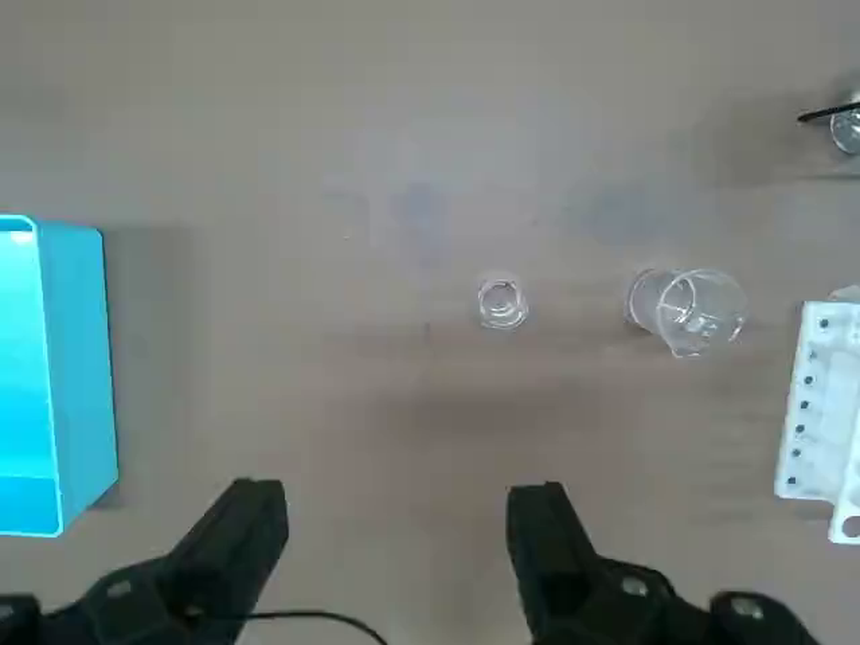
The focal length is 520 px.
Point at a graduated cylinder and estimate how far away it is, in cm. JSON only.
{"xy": [687, 308], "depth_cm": 55.3}
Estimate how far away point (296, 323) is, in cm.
57.9
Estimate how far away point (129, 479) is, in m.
0.623
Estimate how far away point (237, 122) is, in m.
0.547
